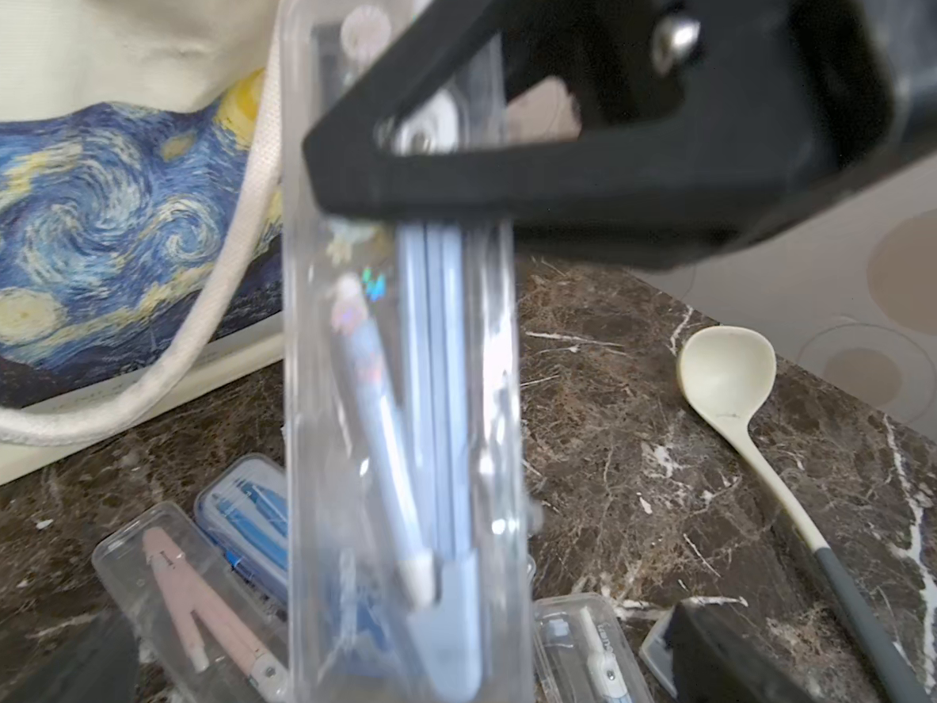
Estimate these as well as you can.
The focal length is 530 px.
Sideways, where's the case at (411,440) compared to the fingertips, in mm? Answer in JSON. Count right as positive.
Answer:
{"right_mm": 2}
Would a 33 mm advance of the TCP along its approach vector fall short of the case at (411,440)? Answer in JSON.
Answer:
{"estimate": false}
